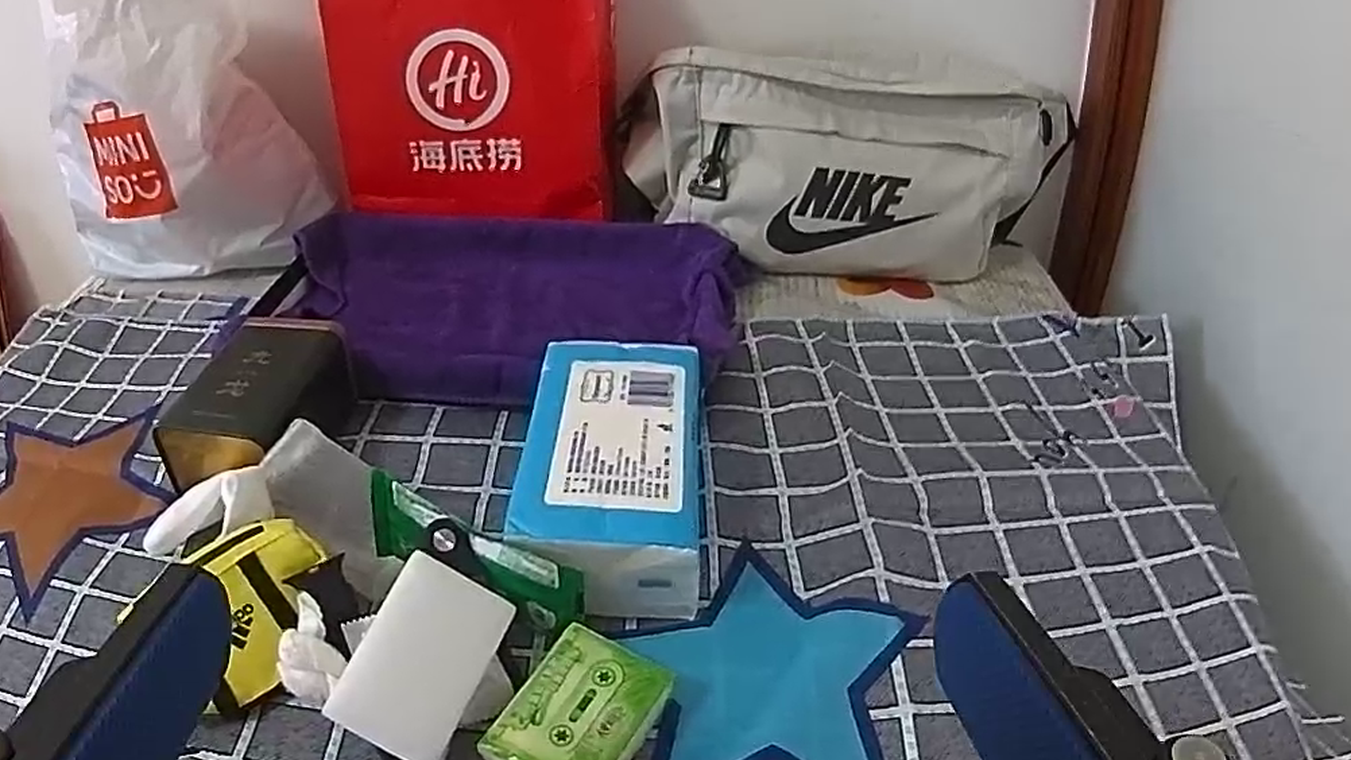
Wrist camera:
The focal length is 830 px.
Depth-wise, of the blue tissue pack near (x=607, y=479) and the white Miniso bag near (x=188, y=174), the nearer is the blue tissue pack.
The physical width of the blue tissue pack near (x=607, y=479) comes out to 0.09 m.
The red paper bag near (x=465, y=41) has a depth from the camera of 0.62 m.
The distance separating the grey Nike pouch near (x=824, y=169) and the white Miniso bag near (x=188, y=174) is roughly 0.51 m.
